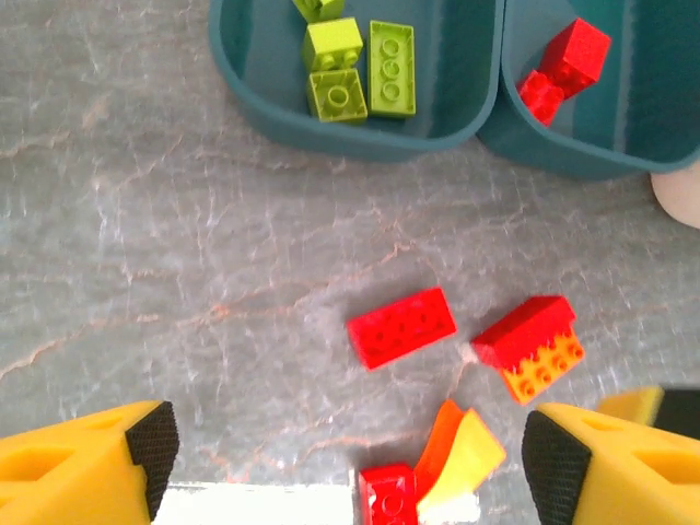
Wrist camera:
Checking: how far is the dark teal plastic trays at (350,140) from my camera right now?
231 millimeters
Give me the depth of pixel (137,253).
259 millimeters
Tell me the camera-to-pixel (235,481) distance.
258 millimeters
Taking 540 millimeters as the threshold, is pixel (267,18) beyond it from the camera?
no
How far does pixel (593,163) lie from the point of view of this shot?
283 millimeters
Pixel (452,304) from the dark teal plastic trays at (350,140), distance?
139 millimeters
